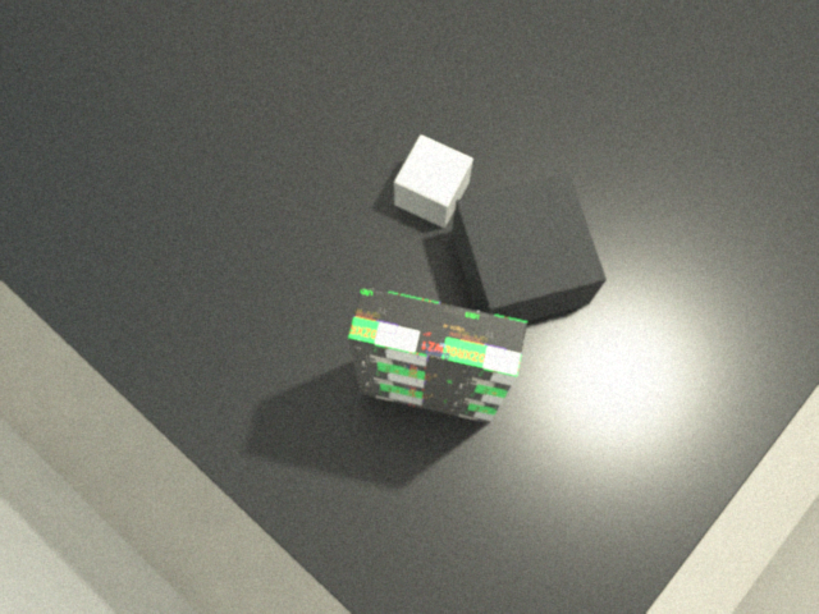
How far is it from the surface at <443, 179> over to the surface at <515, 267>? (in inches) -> ~4.0 inches
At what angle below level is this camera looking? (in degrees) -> ~73°
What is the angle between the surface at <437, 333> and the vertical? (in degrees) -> ~90°
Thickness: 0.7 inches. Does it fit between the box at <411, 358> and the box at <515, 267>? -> yes
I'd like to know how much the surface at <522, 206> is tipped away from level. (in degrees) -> ~0°
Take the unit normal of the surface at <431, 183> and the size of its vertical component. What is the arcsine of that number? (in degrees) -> ~90°
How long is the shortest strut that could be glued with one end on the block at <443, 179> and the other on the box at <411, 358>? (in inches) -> ~4.9 inches
